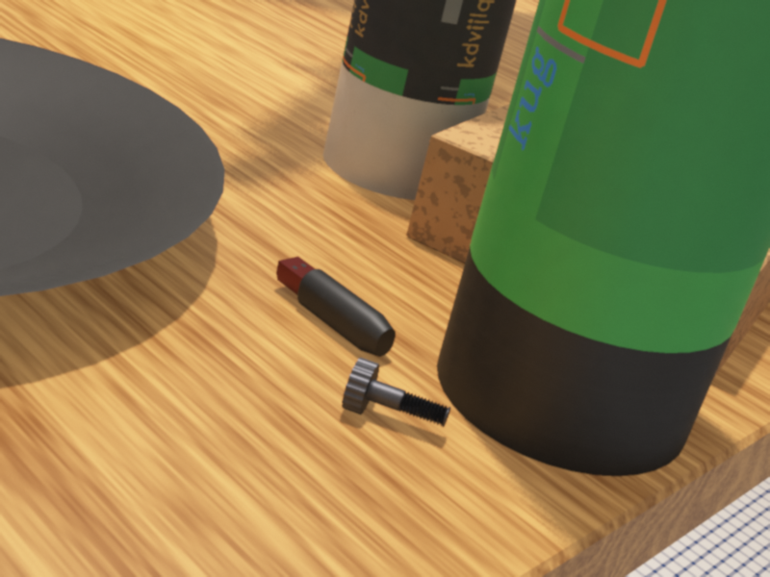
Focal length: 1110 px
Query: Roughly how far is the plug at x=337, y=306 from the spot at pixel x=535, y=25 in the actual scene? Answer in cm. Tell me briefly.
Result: Roughly 10.0 cm.
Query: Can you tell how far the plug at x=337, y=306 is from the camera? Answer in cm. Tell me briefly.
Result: It's roughly 32.4 cm from the lens.
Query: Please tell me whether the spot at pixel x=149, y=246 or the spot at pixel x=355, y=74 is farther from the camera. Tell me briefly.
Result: The spot at pixel x=355, y=74.
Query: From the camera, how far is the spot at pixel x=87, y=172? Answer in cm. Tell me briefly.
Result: Close to 37.5 cm.
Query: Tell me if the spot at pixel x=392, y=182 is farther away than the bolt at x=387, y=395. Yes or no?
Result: yes
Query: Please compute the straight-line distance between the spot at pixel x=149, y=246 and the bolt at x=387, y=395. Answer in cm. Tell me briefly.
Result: Around 7.8 cm.
